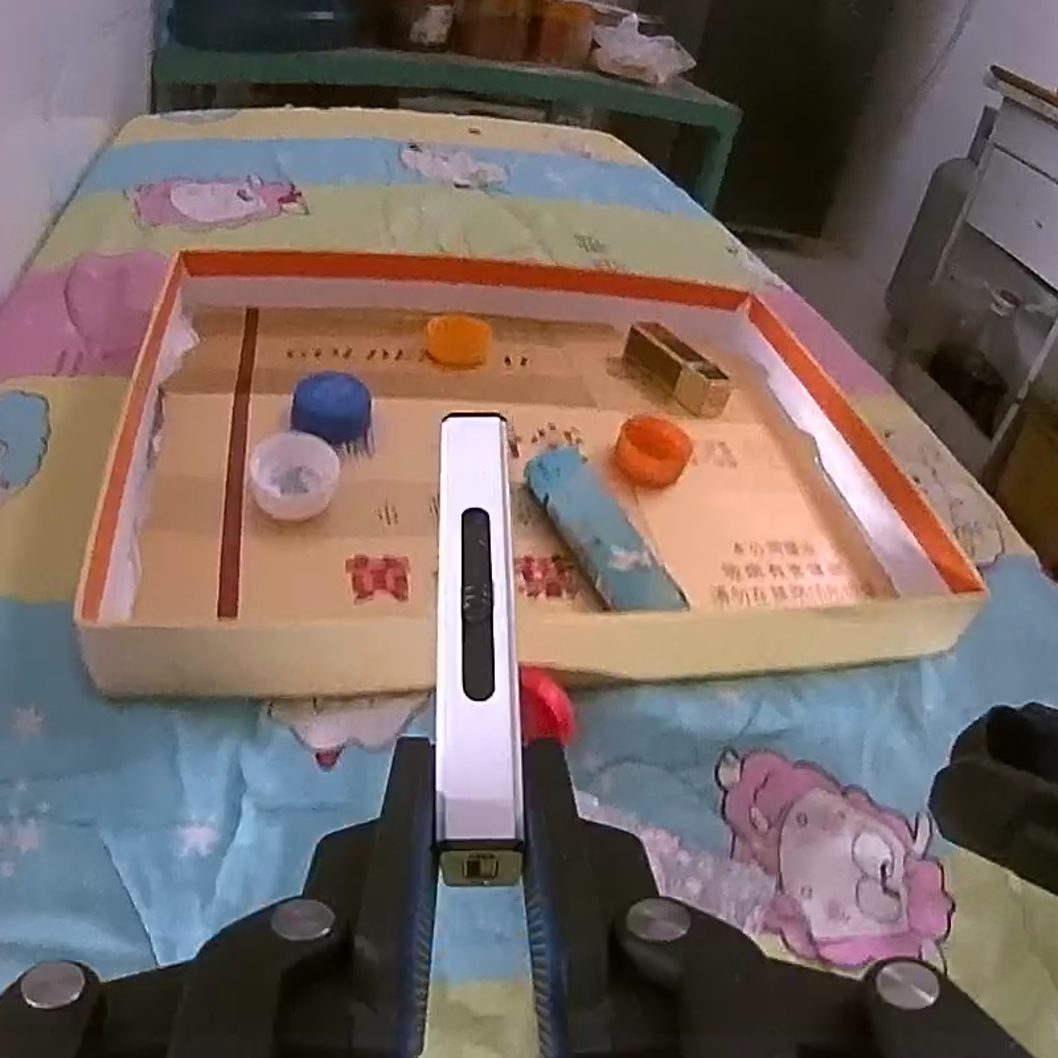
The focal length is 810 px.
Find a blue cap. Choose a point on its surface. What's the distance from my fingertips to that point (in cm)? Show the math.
Where the fingertips would meet: pixel (479, 762), depth ≈ 13.1 cm
Blue cap: pixel (331, 405), depth ≈ 28.8 cm
Forward = object depth − fingertip depth = 28.8 − 13.1 = 15.7 cm
Right of the fingertips ≈ -5.4 cm
Down from the fingertips ≈ -8.7 cm
Total distance = √(forward² + right² + down²) = √(15.7² + (-5.4)² + (-8.7)²) = 18.7 cm
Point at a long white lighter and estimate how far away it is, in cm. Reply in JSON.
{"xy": [476, 634], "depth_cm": 11.8}
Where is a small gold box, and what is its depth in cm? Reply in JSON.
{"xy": [679, 372], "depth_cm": 35.9}
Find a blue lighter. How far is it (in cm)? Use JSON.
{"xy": [606, 544], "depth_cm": 26.7}
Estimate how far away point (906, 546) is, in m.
0.30
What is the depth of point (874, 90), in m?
1.91
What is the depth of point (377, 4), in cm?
90.6
